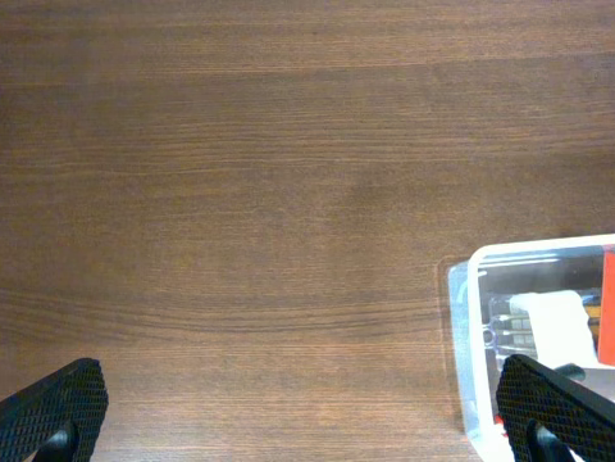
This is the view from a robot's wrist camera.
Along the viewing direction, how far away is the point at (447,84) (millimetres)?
Roughly 431 mm.
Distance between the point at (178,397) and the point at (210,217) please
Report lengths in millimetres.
Roughly 179 mm.
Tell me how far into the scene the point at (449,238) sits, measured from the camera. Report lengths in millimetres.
Roughly 408 mm.
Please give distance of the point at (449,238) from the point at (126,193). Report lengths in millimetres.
Roughly 334 mm.
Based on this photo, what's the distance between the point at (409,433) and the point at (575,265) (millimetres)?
Roughly 224 mm.
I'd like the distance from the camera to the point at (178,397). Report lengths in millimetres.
Roughly 402 mm.
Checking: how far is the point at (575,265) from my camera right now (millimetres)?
Roughly 396 mm.
